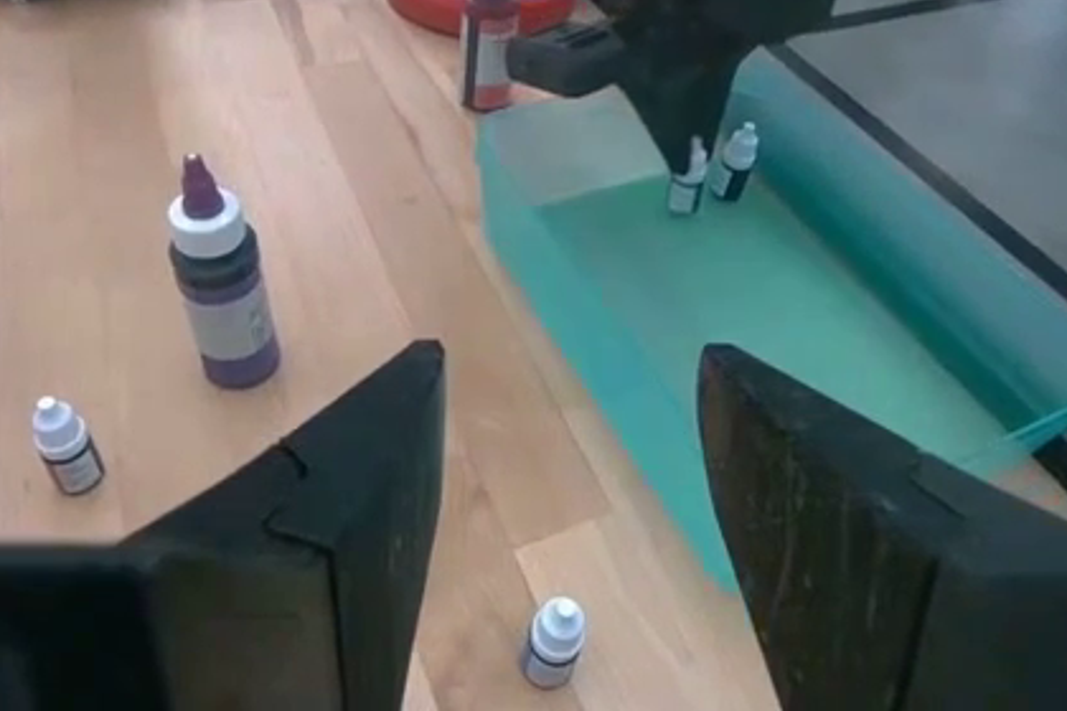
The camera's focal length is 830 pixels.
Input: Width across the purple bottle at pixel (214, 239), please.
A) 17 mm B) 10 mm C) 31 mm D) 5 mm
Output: C
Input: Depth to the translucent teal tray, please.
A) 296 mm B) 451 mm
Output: B
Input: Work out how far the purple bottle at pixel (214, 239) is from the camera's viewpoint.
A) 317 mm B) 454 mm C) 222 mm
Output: A
